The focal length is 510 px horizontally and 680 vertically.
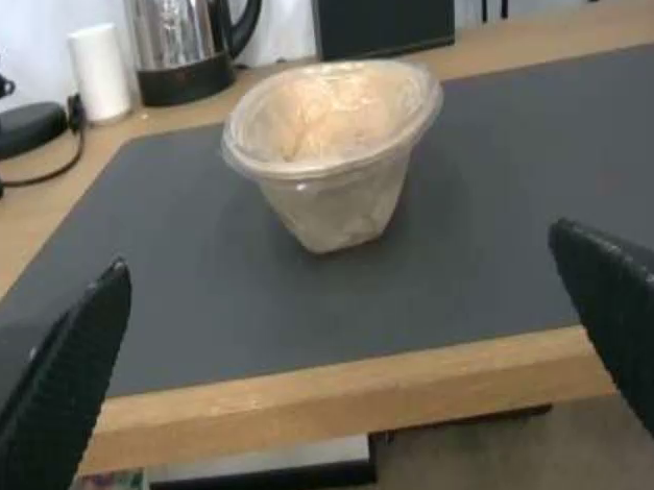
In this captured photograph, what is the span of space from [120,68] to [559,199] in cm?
57.5

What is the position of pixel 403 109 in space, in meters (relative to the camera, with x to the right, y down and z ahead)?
(0.055, -0.075, 0.376)

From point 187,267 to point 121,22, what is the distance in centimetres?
60.0

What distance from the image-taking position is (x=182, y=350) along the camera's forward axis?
263 millimetres

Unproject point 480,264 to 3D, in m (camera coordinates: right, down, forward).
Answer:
(0.086, 0.008, 0.295)

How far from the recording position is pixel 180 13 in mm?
670

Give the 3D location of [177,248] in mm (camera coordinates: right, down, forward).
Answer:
(-106, 2, 355)

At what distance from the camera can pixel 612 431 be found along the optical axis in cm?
130.7

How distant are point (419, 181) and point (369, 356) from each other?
0.18 meters

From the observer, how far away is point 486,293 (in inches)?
10.64

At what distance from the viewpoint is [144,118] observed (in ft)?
2.19

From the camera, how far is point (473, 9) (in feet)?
9.03

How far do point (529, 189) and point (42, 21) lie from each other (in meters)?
0.79

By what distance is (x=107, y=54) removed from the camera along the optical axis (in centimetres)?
66.0

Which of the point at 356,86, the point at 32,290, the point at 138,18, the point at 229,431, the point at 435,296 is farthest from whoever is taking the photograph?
the point at 138,18

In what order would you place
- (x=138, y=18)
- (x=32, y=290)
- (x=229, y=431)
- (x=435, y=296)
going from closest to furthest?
(x=229, y=431), (x=435, y=296), (x=32, y=290), (x=138, y=18)

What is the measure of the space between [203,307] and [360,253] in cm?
9.8

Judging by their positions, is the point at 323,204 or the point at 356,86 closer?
the point at 323,204

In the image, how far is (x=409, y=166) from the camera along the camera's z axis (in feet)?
1.38

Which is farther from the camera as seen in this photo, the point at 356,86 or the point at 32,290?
the point at 356,86

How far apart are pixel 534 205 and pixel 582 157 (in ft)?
0.26

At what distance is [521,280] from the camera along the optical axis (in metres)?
0.28

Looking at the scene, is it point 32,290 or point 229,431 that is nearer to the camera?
point 229,431
